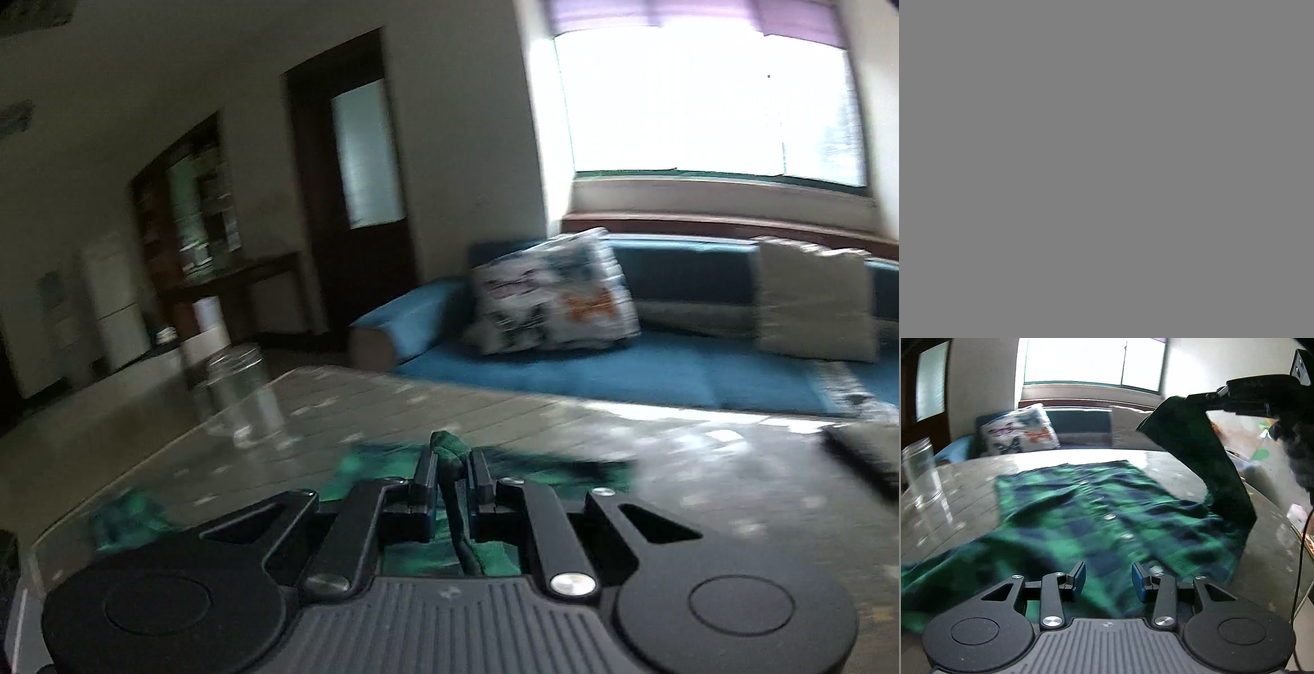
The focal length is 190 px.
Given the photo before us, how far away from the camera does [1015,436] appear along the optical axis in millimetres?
1322

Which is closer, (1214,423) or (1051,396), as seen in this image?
(1214,423)

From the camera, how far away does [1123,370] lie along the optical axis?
7.188 ft

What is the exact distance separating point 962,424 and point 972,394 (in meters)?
0.34

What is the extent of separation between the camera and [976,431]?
138.7cm

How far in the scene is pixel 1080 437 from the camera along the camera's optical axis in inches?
70.97

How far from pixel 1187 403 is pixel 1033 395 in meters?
2.53

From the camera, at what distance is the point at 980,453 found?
133.0 cm

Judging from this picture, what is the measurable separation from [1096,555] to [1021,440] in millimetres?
1474

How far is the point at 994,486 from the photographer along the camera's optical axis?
0.37 m

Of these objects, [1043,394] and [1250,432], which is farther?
[1043,394]

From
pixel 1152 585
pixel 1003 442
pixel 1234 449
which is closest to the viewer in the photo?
pixel 1152 585

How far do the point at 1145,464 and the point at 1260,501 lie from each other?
16.38 inches

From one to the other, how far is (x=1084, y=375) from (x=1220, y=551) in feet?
9.21

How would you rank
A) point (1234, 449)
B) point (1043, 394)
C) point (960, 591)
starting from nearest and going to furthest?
point (960, 591) < point (1234, 449) < point (1043, 394)

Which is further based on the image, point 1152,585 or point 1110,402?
point 1110,402

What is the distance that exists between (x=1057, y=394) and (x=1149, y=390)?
1.41 meters

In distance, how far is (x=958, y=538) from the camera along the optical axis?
0.23 m

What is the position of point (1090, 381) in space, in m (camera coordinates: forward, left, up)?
(2.196, 0.285, 1.941)

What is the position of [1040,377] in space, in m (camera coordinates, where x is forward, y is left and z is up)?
(1.941, 0.951, 1.907)

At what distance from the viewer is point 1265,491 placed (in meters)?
1.30

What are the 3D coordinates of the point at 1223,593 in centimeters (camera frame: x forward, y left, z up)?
(7.4, -5.3, -3.5)

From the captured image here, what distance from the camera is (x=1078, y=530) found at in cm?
28.7
